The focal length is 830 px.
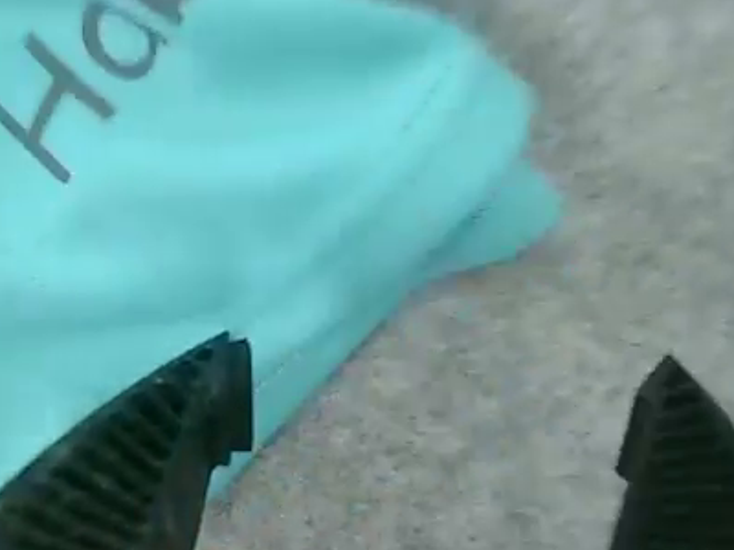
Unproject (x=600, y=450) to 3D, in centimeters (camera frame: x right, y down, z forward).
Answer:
(5.3, 4.0, 19.8)

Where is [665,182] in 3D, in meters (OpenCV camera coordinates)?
(0.058, -0.018, 0.169)

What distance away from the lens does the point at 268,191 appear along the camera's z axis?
0.530ft

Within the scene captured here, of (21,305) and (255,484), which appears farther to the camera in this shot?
(255,484)

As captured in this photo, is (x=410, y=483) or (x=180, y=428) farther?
(x=410, y=483)

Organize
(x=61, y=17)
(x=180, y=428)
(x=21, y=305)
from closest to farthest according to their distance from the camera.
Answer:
(x=180, y=428) → (x=61, y=17) → (x=21, y=305)

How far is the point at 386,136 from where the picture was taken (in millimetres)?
157

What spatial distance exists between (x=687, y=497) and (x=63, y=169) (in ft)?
0.402

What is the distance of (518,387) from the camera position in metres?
0.189

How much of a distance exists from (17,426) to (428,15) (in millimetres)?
128

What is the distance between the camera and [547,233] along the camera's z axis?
0.172 m

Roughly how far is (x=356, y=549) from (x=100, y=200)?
10.8 centimetres

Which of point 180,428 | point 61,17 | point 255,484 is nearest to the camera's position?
point 180,428

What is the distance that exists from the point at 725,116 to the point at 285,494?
126 millimetres

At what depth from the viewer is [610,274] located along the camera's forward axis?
0.582ft

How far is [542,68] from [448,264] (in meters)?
0.043

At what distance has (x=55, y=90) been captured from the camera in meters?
0.153

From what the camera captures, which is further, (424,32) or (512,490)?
(512,490)

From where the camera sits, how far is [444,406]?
0.191 meters

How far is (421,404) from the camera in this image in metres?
0.190

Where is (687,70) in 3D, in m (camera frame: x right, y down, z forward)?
(0.059, -0.038, 0.158)

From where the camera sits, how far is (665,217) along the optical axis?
172 millimetres

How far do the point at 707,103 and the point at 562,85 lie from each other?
2.8 cm
